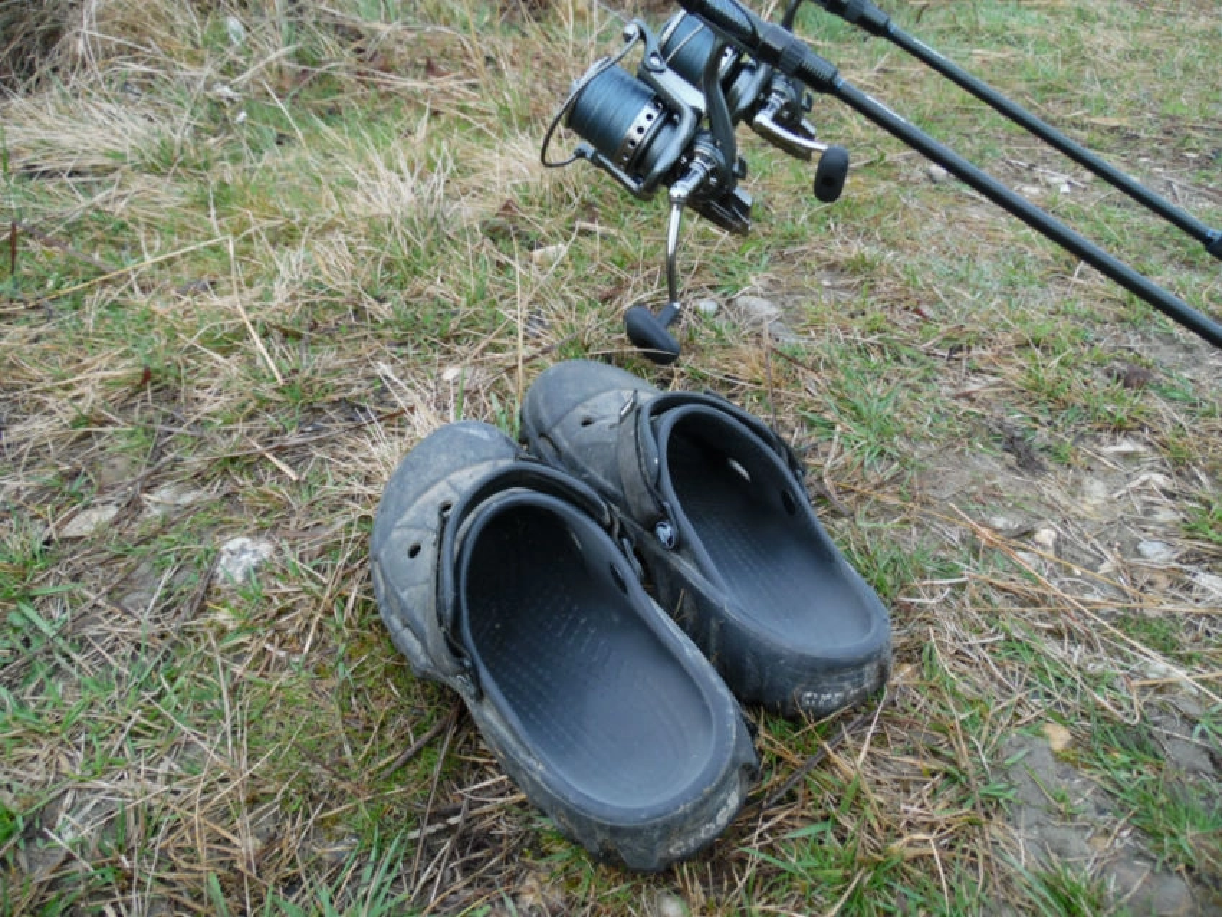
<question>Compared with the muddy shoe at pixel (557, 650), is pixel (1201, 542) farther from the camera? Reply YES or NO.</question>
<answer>YES.</answer>
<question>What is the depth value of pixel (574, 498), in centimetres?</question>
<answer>62.3</answer>
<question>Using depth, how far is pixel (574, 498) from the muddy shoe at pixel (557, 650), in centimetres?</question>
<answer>8.1</answer>
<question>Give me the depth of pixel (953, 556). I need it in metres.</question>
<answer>0.728</answer>
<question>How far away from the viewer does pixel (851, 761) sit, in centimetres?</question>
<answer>61.3</answer>
